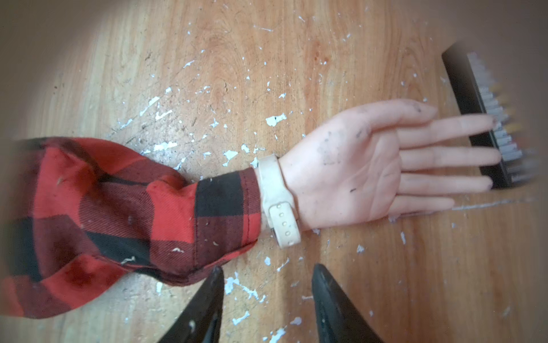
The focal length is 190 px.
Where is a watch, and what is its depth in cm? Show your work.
Location: (277, 193)
Edges: (261, 205), (293, 197)
Span in the image = √((293 - 261)² + (205 - 197)²) = 33 px
Physical span ≈ 2.1 cm
Distance = focal length × physical span / span in the image = 190 × 2.1 / 33 = 12.1 cm
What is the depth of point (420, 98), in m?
0.203
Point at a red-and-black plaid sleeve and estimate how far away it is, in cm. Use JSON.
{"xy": [119, 213], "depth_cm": 11.2}
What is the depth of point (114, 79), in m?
0.182
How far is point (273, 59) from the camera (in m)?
0.197
